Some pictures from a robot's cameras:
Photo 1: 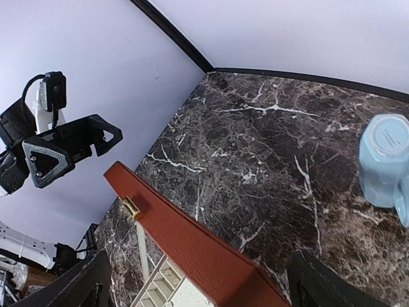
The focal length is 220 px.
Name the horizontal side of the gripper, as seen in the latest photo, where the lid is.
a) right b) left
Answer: a) right
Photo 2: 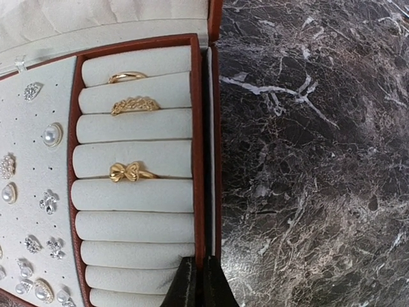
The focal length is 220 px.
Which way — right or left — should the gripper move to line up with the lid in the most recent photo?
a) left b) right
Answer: a) left
